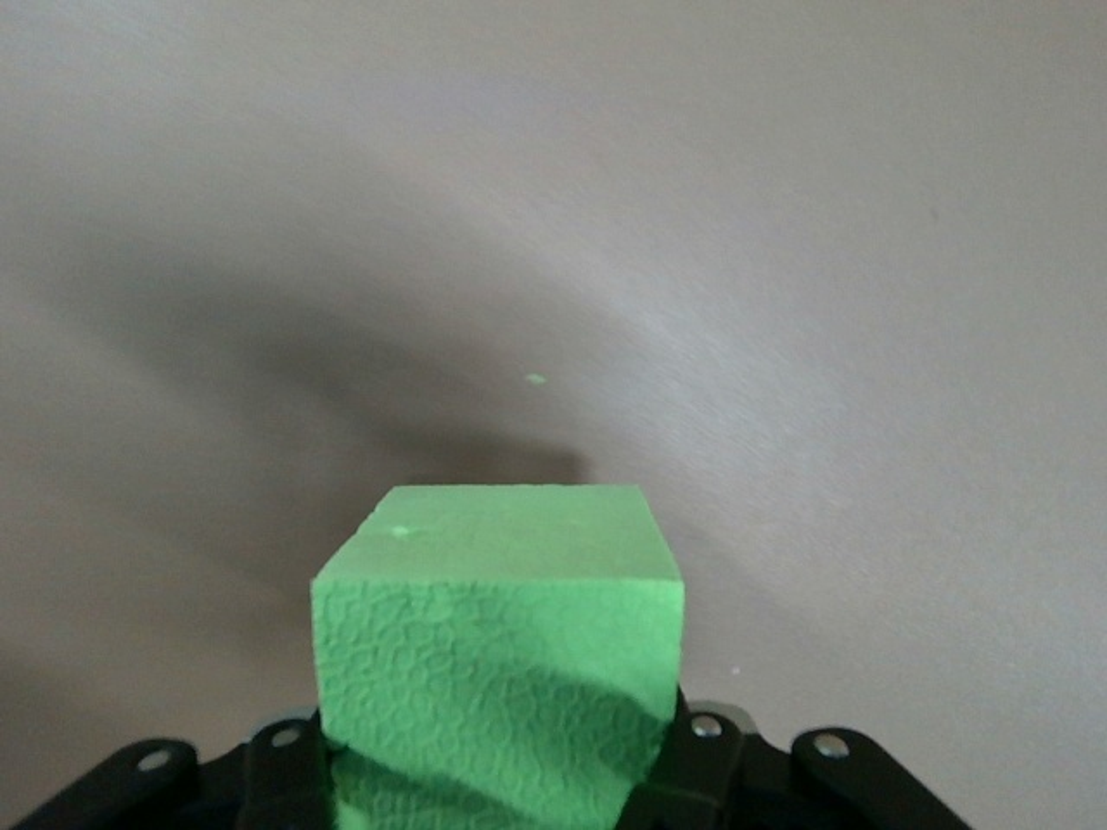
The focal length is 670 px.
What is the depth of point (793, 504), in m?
0.20
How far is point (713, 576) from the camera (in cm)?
19.6
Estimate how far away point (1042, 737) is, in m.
0.21
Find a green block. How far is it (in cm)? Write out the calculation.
Pixel: (497, 623)
Endpoints: (315, 657), (678, 657)
Apparent size = 678 − 315 = 363 px
Real size ≈ 5.9 cm
Depth = focal length × real size ÷ apparent size = 670 × 5.9 ÷ 363 = 10.9 cm
